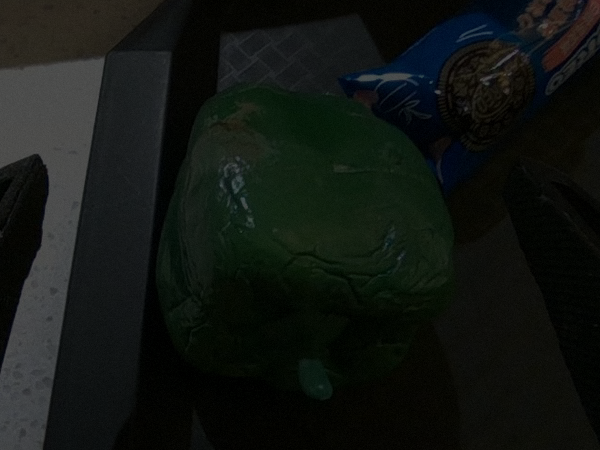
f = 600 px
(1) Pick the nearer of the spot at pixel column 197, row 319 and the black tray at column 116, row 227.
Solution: The spot at pixel column 197, row 319.
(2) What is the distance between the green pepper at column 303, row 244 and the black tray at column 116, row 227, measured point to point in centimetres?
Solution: 8 centimeters.
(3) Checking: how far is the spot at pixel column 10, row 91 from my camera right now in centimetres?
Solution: 24 centimeters.
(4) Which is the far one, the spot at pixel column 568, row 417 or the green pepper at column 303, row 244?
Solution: The spot at pixel column 568, row 417.
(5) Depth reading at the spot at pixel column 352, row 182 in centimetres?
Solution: 16 centimeters.
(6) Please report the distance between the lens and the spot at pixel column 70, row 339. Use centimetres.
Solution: 18 centimeters.
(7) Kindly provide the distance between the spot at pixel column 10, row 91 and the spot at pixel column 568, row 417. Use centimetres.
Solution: 24 centimeters.
